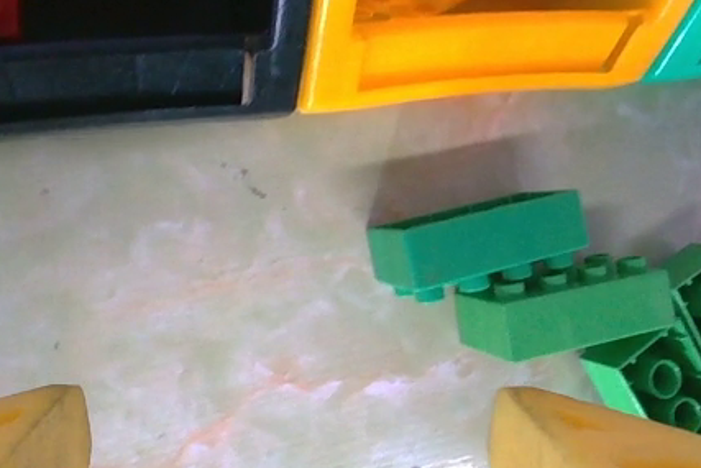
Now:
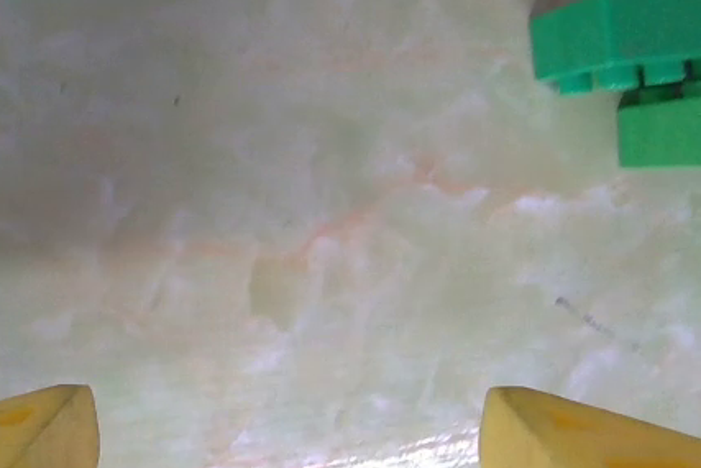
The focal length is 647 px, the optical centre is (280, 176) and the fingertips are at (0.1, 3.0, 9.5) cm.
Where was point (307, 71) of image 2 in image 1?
[169, 303]
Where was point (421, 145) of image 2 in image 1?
[276, 351]
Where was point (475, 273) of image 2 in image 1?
[334, 454]
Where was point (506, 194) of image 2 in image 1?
[357, 383]
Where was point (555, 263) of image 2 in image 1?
[407, 436]
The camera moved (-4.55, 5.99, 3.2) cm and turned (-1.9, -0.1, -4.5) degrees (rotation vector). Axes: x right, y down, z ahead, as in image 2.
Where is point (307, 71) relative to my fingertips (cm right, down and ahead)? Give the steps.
In image 1: (169, 303)
Lens distortion: small
Corrected for the turn = (169, 303) rotated by (1.9, 0.1, 4.5) degrees = (162, 272)
Parallax in y = 272 - 71 = 201 px
Pixels from centre = 272 - 176 = 96 px
Depth = (focal length × move down - pixels from centre × move ahead) / parallax = (647 × 5.99 - 96 × 3.2) / 201 = (3875.53 - 307.2) / 201 = 3568.33 / 201 = 17.8 cm
Right of the camera = (x - centre x) × depth / focal length = (307 - 280) × 17.8 / 647 = 0.7 cm
Down from the camera = (y - centre y) × depth / focal length = (71 - 176) × 17.8 / 647 = -2.9 cm
From the fingertips = (right, down, depth) - fingertips = (0.7, -2.9, 17.8) - (0.1, 3.0, 9.5) = (0.6, -5.9, 8.3) cm
If I closed now, would that point be between the fingertips? no
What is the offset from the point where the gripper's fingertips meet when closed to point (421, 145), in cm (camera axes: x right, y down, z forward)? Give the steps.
In image 1: (276, 351)
Lens distortion: small
Corrected for the turn = (276, 351) rotated by (1.9, 0.1, 4.5) degrees = (264, 327)
Parallax in y = 327 - 145 = 182 px
Pixels from centre = 327 - 176 = 151 px
Depth = (focal length × move down - pixels from centre × move ahead) / parallax = (647 × 5.99 - 151 × 3.2) / 182 = (3875.53 - 483.2) / 182 = 3392.33 / 182 = 18.6 cm
Right of the camera = (x - centre x) × depth / focal length = (421 - 280) × 18.6 / 647 = 4.1 cm
Down from the camera = (y - centre y) × depth / focal length = (145 - 176) × 18.6 / 647 = -0.9 cm
From the fingertips = (right, down, depth) - fingertips = (4.1, -0.9, 18.6) - (0.1, 3.0, 9.5) = (4.0, -3.9, 9.1) cm
If I closed now, would that point be between the fingertips? no
